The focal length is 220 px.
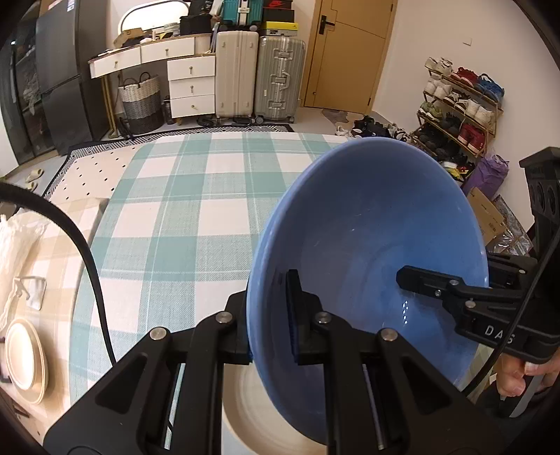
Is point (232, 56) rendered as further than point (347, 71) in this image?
No

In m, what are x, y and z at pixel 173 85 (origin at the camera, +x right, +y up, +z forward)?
(-0.909, 1.202, 1.497)

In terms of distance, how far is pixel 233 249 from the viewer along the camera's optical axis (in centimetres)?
35.4

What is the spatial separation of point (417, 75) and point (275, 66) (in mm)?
1824

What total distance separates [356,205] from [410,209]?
0.057 metres

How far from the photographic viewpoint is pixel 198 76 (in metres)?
1.498

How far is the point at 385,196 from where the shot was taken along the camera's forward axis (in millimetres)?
154

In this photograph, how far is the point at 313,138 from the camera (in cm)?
67.7

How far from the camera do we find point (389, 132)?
1.979m

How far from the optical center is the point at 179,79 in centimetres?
146.8

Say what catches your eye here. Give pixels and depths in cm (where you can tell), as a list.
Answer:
- checked tablecloth (182, 217): 38.8 cm
- shoe rack (459, 105)
- pale dish (252, 413)
- blue bowl (371, 252): 16.4 cm

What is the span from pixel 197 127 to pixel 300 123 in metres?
1.046

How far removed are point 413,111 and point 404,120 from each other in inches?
8.30

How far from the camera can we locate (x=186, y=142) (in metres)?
0.584

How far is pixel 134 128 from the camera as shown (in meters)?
1.674

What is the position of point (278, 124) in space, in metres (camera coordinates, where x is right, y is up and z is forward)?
(0.043, 0.932, 1.959)

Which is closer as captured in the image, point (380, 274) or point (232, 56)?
point (380, 274)

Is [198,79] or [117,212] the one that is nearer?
[117,212]
